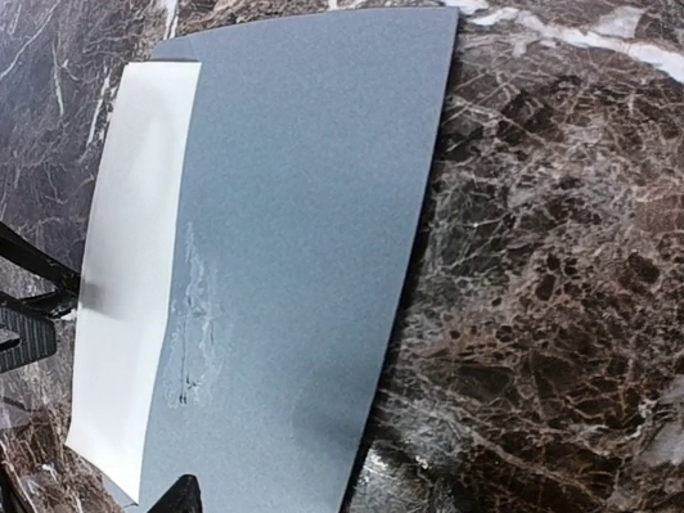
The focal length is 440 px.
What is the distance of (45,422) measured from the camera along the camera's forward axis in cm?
22.8

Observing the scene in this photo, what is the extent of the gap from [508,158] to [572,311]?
37 millimetres

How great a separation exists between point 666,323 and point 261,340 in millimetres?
106

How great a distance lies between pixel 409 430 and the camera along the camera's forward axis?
105mm

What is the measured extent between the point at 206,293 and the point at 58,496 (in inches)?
9.01

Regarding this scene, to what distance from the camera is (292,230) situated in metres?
0.12

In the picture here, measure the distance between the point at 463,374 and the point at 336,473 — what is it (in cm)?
4.7

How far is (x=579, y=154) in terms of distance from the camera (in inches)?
3.43

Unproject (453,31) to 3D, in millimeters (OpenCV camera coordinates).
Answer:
(29, -58, 103)

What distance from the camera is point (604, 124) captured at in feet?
0.28

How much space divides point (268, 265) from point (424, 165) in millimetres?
53

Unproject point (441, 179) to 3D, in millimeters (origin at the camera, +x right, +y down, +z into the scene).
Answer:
(24, -19, 104)

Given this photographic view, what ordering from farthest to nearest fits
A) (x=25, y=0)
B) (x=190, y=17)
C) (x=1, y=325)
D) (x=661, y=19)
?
1. (x=25, y=0)
2. (x=190, y=17)
3. (x=1, y=325)
4. (x=661, y=19)

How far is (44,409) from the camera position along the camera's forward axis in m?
0.23

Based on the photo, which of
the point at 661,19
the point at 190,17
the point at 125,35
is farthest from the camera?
the point at 125,35

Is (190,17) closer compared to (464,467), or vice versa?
(464,467)

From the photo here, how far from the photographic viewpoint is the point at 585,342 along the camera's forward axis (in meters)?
0.09

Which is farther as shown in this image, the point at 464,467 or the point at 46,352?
the point at 46,352

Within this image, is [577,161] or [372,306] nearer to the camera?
[577,161]

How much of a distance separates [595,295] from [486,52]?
0.207 ft

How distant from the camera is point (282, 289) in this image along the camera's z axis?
12.3cm

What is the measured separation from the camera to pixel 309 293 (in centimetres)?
11.9

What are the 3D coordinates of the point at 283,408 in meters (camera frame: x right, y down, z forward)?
(-0.017, 0.044, 0.121)
